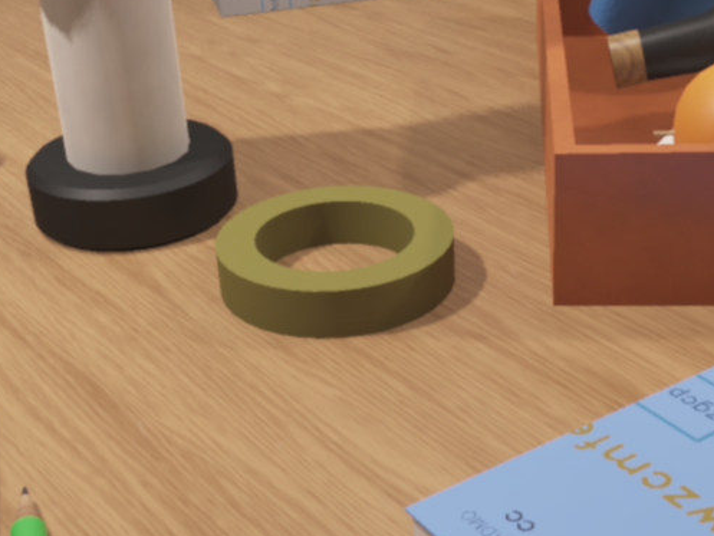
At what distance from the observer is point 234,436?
1.670 ft

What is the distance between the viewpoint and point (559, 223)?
56.6 centimetres

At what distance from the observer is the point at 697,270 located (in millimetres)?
570

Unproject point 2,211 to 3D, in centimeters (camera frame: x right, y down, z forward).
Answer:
(-19.6, -3.1, 71.6)

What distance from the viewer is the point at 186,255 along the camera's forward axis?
65.5cm

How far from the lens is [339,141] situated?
2.559 feet

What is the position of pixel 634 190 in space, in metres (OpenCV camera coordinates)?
(0.120, -0.034, 0.555)

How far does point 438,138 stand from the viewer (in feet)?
2.542

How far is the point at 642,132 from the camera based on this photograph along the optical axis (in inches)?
29.76

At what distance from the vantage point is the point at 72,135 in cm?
66.3

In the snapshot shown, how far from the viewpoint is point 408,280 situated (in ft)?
1.873
